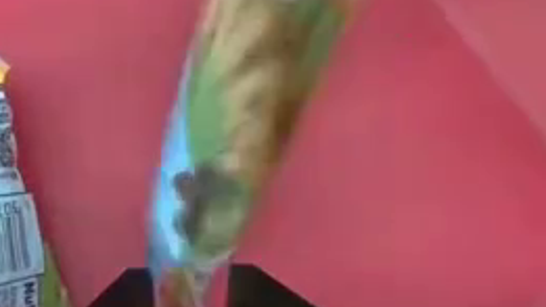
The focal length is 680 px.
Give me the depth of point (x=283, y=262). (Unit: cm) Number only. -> 17.4
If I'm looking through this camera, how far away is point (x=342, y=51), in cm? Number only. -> 18.8
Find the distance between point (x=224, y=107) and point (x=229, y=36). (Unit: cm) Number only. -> 2.0
